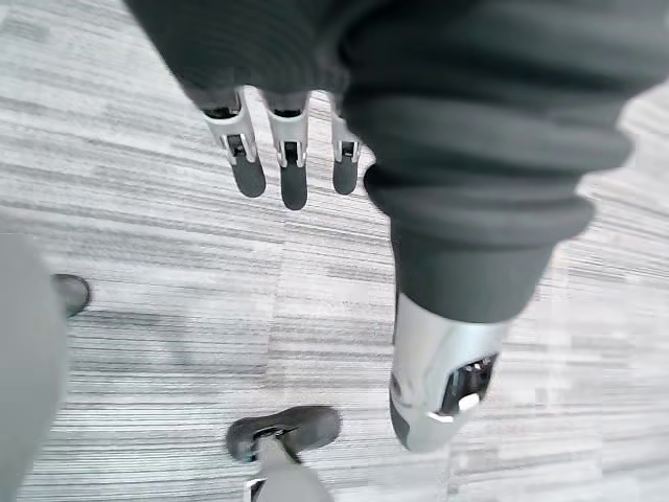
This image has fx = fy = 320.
**Question:** Give me the depth of the surface at [497, 465].
**Answer:** 26.0 inches

**Question:** Please tell me the depth of the surface at [203, 161] as seen from the camera.
**Answer:** 20.8 inches

**Question:** Compute the norm of the vector from the dark ribbed cover seen at [469, 135] to the surface at [447, 258].
**Answer:** 1.0 inches

**Question:** Tell me how far into the scene the dark ribbed cover seen at [469, 135] sits, measured from the camera.
**Answer:** 2.0 inches

**Question:** Of the surface at [446, 461] and the surface at [592, 304], which has the smaller depth?
**Answer:** The surface at [446, 461]

**Question:** how far is the surface at [497, 465] from the surface at [592, 304] in real life
**Answer:** 18.1 inches

**Question:** Estimate the true distance between the surface at [492, 235] and the surface at [203, 161].
**Answer:** 22.0 inches

**Question:** does the surface at [492, 235] exceed 4 inches in distance from the camera
(Y/N)
**Answer:** N

